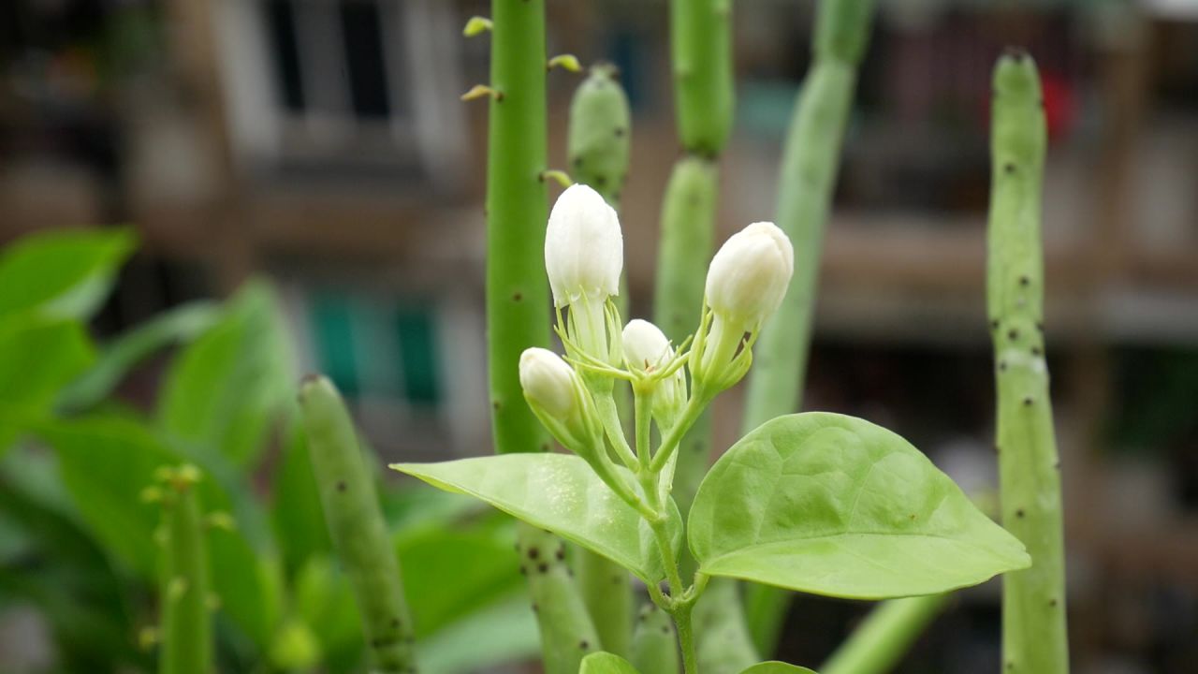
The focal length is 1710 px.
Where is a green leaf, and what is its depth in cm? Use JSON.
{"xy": [842, 513], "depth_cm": 29.0}
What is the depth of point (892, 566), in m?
0.28
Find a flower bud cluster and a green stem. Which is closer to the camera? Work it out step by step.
Flower bud cluster: at (640, 341), depth ≈ 31.3 cm
Green stem: at (357, 528), depth ≈ 38.8 cm
Comparison: 31.3 < 38.8
Closer to the camera: flower bud cluster
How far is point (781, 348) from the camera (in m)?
0.45
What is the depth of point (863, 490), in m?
0.29
